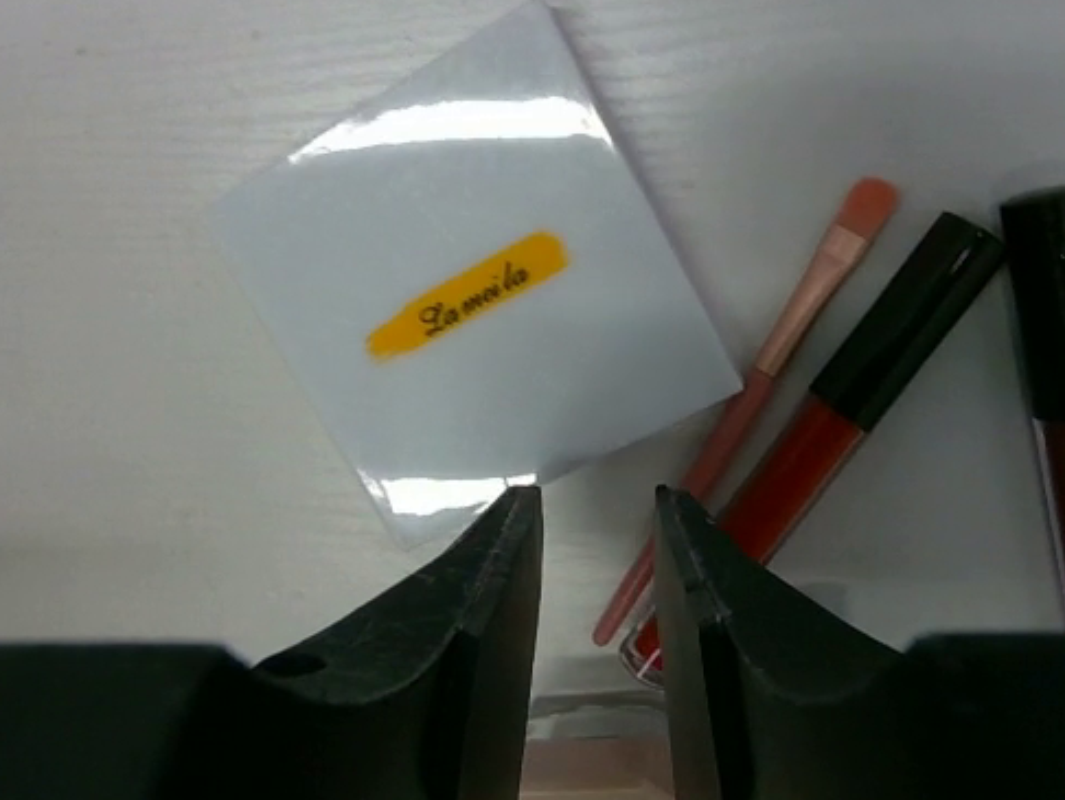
Operator: gripper aperture needed for the glossy white card located at column 487, row 154? Use a full sentence.
Robot: For the glossy white card located at column 487, row 154, the width is 7.4 centimetres.
Operator: Say the depth of the slim pink brush located at column 873, row 198. Use a full sentence.
Robot: From the viewpoint of this photo, the slim pink brush located at column 873, row 198 is 14.9 centimetres away.
Operator: What is the distance between the camera and the glossy white card located at column 487, row 154? Use a full sentence.
Robot: From the viewpoint of this photo, the glossy white card located at column 487, row 154 is 15.1 centimetres away.
